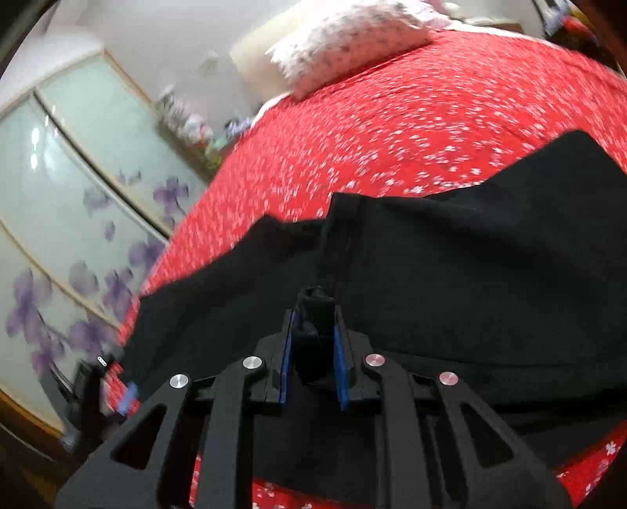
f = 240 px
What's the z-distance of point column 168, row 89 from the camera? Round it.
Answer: approximately 1.4 m
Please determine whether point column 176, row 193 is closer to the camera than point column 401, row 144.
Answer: no
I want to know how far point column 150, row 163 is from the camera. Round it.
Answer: approximately 1.5 m
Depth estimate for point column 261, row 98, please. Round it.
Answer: approximately 1.5 m
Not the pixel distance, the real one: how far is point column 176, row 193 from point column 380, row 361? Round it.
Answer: approximately 2.0 m
